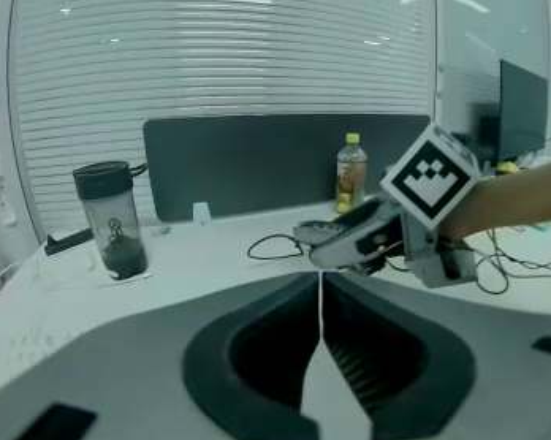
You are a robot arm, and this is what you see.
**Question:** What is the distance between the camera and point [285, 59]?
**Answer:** 496 millimetres

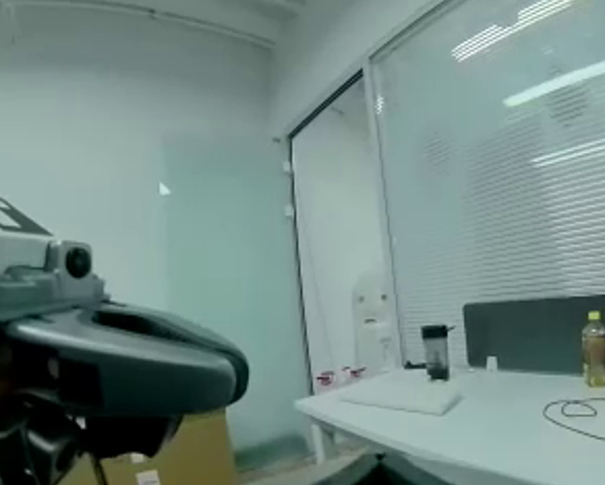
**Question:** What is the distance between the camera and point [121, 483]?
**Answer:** 1242 millimetres

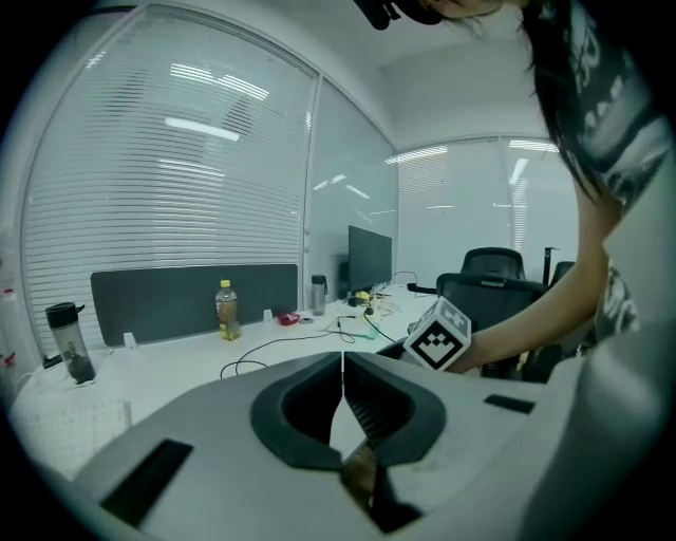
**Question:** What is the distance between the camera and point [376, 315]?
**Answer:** 745 millimetres

